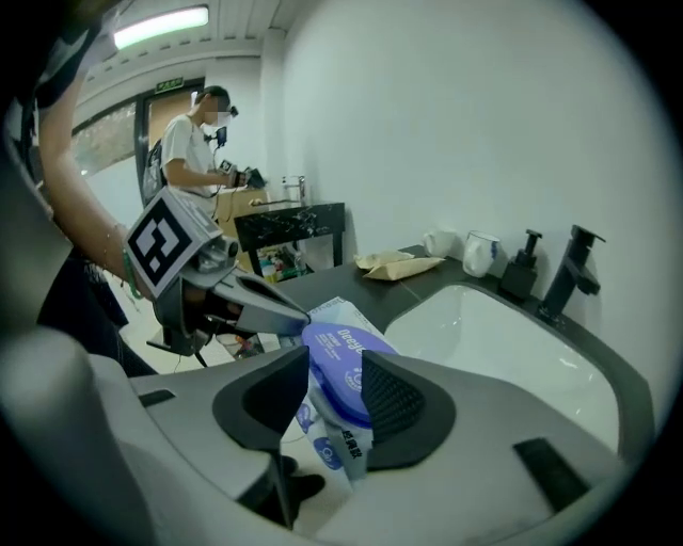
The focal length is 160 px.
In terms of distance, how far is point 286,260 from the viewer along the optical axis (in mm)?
1213

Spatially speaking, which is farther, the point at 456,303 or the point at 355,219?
the point at 355,219

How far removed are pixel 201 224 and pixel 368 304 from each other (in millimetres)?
240

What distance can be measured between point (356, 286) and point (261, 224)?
0.49m

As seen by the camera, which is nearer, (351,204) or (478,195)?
(478,195)

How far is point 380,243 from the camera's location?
25.12 inches

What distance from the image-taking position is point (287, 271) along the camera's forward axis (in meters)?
1.03

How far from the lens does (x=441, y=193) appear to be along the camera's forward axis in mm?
375

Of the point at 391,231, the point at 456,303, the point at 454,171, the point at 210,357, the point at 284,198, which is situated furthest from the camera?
the point at 284,198

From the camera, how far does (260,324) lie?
15.1 cm

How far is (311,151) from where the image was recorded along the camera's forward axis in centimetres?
87.5

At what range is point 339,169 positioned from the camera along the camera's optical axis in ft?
2.29

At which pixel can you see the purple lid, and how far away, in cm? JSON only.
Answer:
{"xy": [339, 357], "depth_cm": 12.6}

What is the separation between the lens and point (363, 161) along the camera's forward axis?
0.57 meters

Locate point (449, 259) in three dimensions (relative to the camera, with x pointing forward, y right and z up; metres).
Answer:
(0.392, 0.298, 0.033)

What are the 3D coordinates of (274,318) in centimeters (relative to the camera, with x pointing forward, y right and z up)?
(15.6, -6.8, -4.8)

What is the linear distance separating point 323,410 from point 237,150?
193.2 cm

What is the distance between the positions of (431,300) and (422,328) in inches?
2.39
